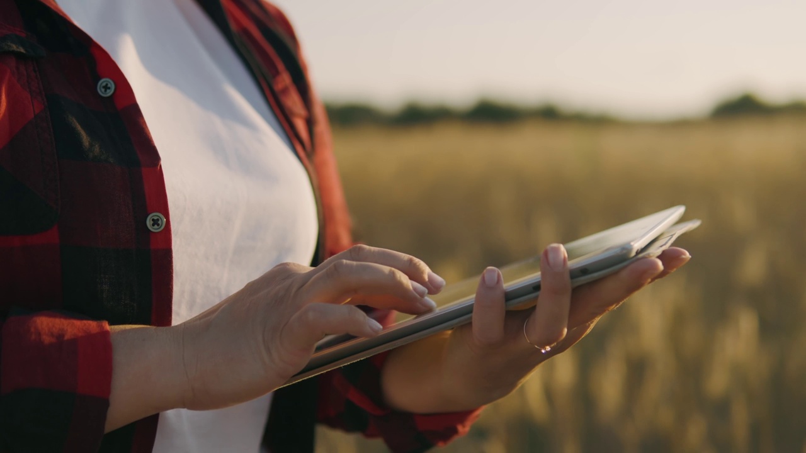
Could you figure out which of the point at 320,292 and the point at 204,31 is farther away?
the point at 204,31
How far does the camera sit from the tablet computer seen at 517,286, in centimetres?
around 56.2cm
Not the pixel distance, the real one: how far is the tablet computer seen at 517,286 from the point at 11,191, in centimetres?
around 27.6cm
I need to know if the point at 11,191 is closer than 40cm to the camera. Answer yes or no.
no
Estimate depth: the point at 68,50. In centimetres, please.
around 62.3cm
Taking depth into account, what's the distance between the point at 204,31 and the point at 320,292, in centimetres?
around 31.1cm
